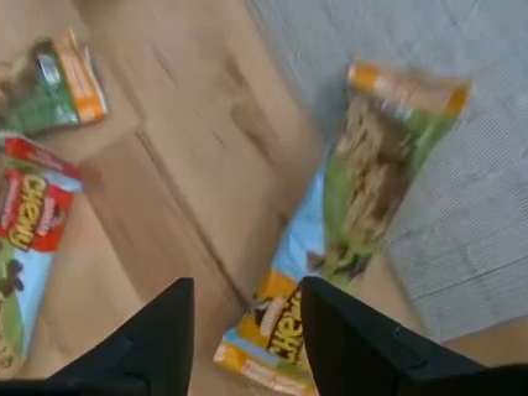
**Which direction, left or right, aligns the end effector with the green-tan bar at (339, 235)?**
Right.

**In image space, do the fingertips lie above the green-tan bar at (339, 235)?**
No.

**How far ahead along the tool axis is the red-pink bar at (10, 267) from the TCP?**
63mm.

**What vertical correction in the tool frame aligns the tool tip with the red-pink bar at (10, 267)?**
Down: 24mm.

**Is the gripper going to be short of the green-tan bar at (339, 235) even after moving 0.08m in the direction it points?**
No.

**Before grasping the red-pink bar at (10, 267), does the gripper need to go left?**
Yes.

